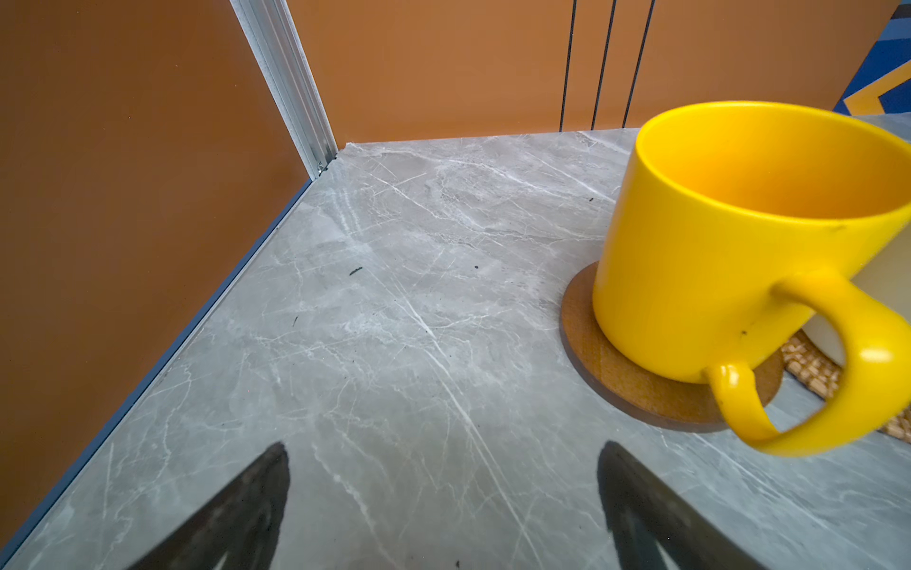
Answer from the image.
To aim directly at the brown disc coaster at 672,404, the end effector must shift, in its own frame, down.
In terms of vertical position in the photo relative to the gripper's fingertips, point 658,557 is further down.
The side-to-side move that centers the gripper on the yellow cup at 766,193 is 0.15 m right.
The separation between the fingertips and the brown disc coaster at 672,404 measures 0.13 m.
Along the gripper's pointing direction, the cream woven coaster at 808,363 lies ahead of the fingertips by 0.07 m.
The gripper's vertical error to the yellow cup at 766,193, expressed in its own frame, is 0.06 m up.
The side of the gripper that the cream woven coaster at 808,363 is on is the right.
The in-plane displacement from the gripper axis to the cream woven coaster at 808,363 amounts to 0.19 m right and 0.02 m down.
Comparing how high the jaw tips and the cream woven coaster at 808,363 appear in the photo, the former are lower.
